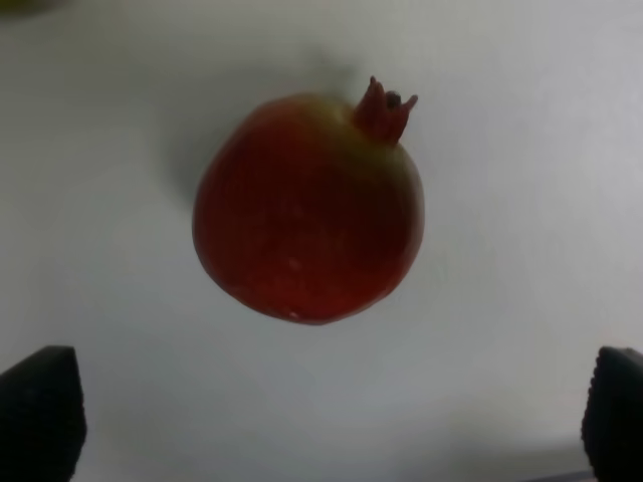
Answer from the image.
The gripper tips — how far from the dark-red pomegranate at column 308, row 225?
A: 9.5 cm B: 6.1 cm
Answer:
B
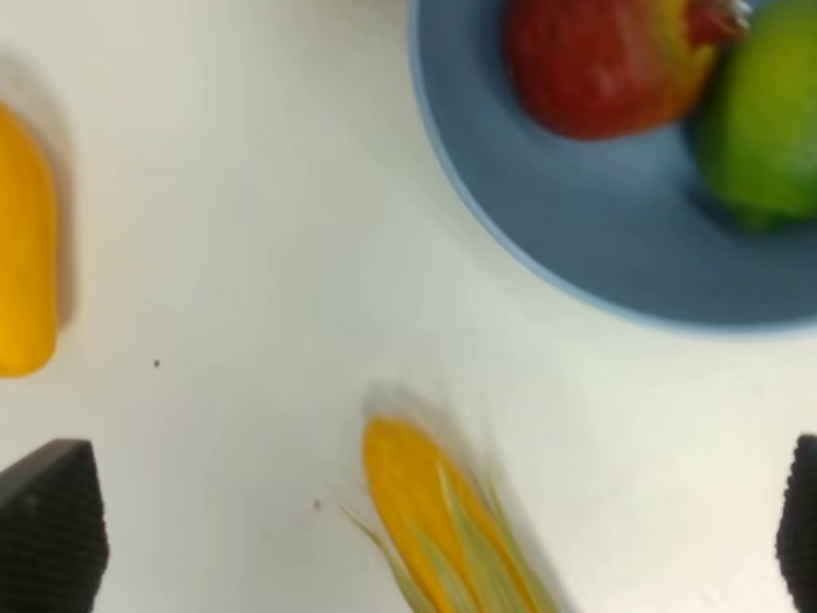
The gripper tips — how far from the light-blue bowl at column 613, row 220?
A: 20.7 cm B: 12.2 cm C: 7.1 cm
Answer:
A
